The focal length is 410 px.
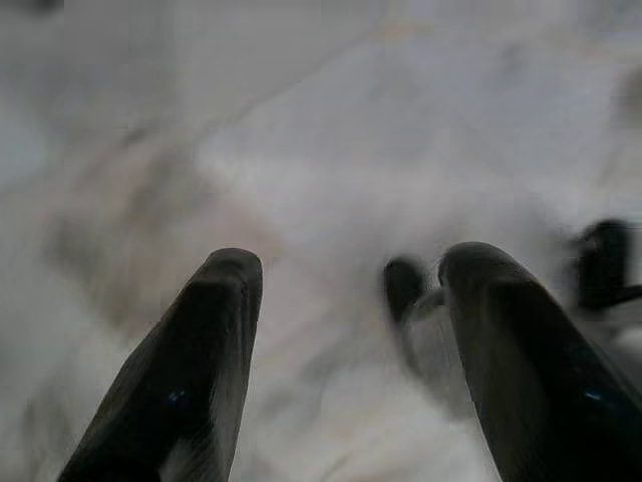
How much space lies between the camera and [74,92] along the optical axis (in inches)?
31.91

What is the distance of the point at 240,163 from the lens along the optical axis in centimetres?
63.5

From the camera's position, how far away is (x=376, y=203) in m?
0.629

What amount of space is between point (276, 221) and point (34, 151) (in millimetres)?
546

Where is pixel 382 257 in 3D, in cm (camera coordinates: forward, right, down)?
(63.5, 9.2, 2.5)

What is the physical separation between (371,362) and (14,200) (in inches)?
28.78

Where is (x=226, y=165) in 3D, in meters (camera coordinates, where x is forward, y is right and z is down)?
(0.637, -0.153, -0.119)

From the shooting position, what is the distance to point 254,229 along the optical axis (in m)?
0.637

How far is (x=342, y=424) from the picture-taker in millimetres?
656

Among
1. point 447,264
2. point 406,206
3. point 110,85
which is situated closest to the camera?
point 447,264

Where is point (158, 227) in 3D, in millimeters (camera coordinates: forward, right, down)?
(652, -264, -22)

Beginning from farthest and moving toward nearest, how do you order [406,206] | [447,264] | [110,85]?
[110,85] → [406,206] → [447,264]

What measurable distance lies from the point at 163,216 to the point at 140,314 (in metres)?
0.166

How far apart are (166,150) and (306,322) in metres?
0.363

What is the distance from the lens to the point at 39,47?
33.81 inches

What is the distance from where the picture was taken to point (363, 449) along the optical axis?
0.657 m

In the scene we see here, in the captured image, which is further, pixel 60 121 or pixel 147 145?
pixel 60 121

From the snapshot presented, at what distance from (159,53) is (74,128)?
0.728 feet

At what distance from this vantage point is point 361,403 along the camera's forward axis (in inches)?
25.65

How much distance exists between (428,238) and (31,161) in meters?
0.769

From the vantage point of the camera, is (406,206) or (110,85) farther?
(110,85)

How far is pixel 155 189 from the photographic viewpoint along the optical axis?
25.95 inches

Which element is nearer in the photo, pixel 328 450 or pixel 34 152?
pixel 328 450
